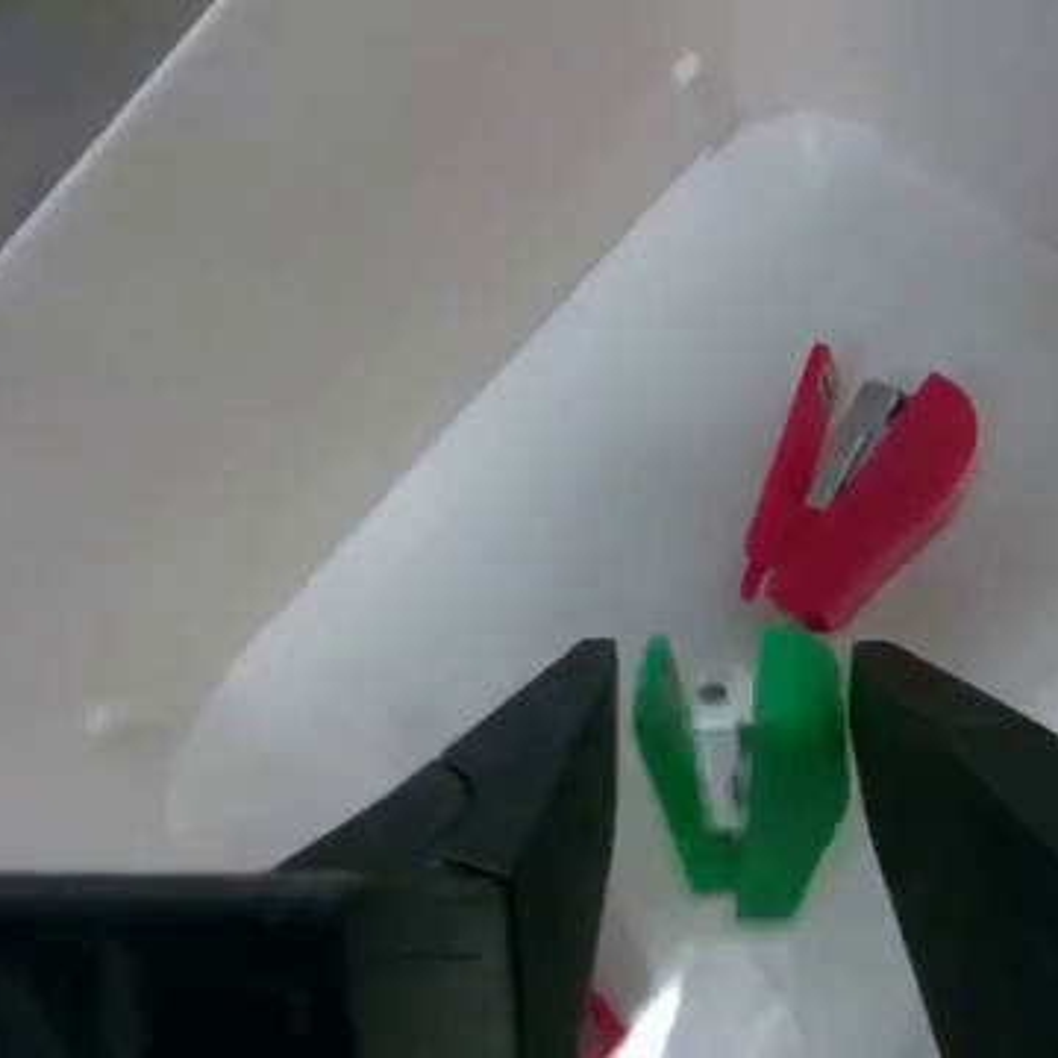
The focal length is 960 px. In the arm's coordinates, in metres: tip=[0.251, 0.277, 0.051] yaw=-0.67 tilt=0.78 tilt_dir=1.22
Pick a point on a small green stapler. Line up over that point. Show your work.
Small green stapler: pixel (742, 771)
Spot straight below the gripper: (741, 704)
Error right in the image ≈ 0.001 m
Error up in the image ≈ -0.008 m
Image right, in the arm's axes = (cos(yaw), sin(yaw)) = (cos(-0.67), sin(-0.67)) = (0.784, -0.621)
Image up, in the arm's axes = (-sin(yaw), cos(yaw)) = (0.621, 0.784)
Move = error right * image right + error up * image up = 0.001 * (0.784, -0.621) + (-0.008) * (0.621, 0.784) = (-0.004, -0.007) m
Goal = tip + move = (0.251, 0.277) + (-0.004, -0.007) = (0.247, 0.270) m
Length of the move = sqrt((-0.004)^2 + (-0.007)^2) = 0.008 m
Lined up before the move (within 0.02 m)? 0.008 < 0.02, so yes
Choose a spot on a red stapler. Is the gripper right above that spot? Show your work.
Red stapler: pixel (853, 486)
Spot straight below the gripper: (741, 704)
Error right in the image ≈ 0.013 m
Error up in the image ≈ 0.036 m
Image right, in the arm's axes = (cos(yaw), sin(yaw)) = (cos(-0.67), sin(-0.67)) = (0.784, -0.621)
Image up, in the arm's axes = (-sin(yaw), cos(yaw)) = (0.621, 0.784)
Move = error right * image right + error up * image up = 0.013 * (0.784, -0.621) + 0.036 * (0.621, 0.784) = (0.033, 0.020) m
Goal = tip + move = (0.251, 0.277) + (0.033, 0.020) = (0.284, 0.297) m
Length of the move = sqrt(0.033^2 + 0.020^2) = 0.039 m
Lined up (within 0.02 m)? 0.039 >= 0.02, so no
